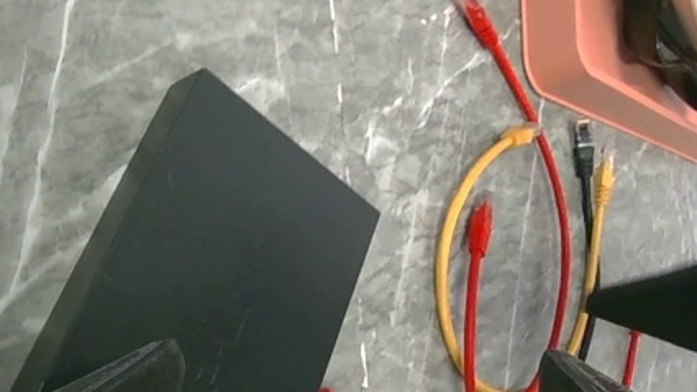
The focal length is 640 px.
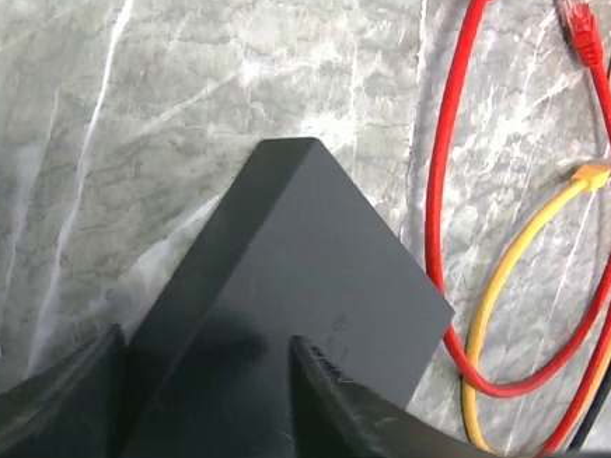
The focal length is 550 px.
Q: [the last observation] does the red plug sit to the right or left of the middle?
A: right
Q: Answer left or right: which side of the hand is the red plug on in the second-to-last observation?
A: right
